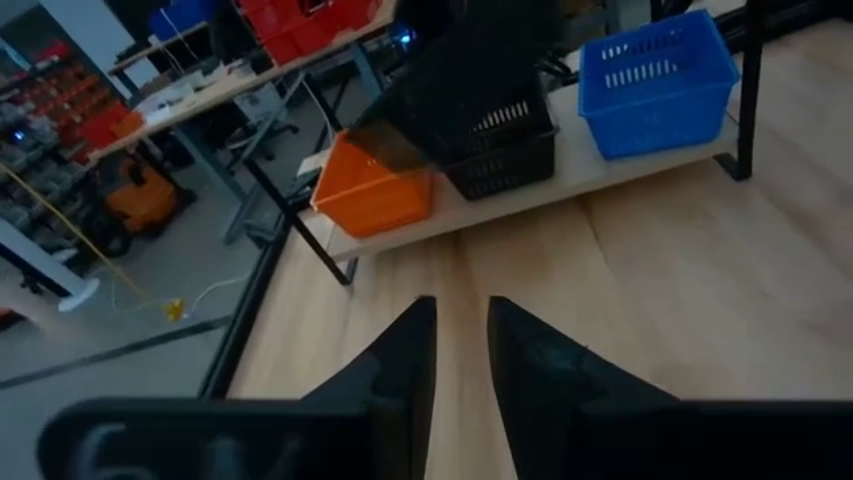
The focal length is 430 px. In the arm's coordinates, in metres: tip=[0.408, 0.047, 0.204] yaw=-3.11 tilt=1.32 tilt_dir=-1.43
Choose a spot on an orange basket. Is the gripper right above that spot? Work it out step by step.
Orange basket: at (375, 200)
Where the gripper would land: below the picture
Offset right in the picture ≈ -0.111 m
Offset up in the picture ≈ 0.289 m
Picture right, in the arm's axes = (cos(yaw), sin(yaw)) = (cos(-3.11), sin(-3.11)) = (-1.000, -0.032)
Picture up, in the arm's axes = (-sin(yaw), cos(yaw)) = (0.032, -1.000)
Move = offset right · picture right + offset up · picture up = -0.111 · (-1.000, -0.032) + 0.289 · (0.032, -1.000) = (0.120, -0.285) m
Goal = tip + move = (0.408, 0.047) + (0.120, -0.285) = (0.528, -0.238) m
Length of the move = √(0.120² + (-0.285)²) = 0.309 m
Lined up (within 0.02 m)? 0.309 ≥ 0.02, so no
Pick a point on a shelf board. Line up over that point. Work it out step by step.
Shelf board: at (584, 174)
Where the gripper would land: below the picture
Offset right in the picture ≈ 0.081 m
Offset up in the picture ≈ 0.282 m
Picture right, in the arm's axes = (cos(yaw), sin(yaw)) = (cos(-3.11), sin(-3.11)) = (-1.000, -0.032)
Picture up, in the arm's axes = (-sin(yaw), cos(yaw)) = (0.032, -1.000)
Move = offset right · picture right + offset up · picture up = 0.081 · (-1.000, -0.032) + 0.282 · (0.032, -1.000) = (-0.072, -0.285) m
Goal = tip + move = (0.408, 0.047) + (-0.072, -0.285) = (0.336, -0.238) m
Length of the move = √((-0.072)² + (-0.285)²) = 0.294 m
Lined up to begin with (within 0.02 m)? 0.294 ≥ 0.02, so no
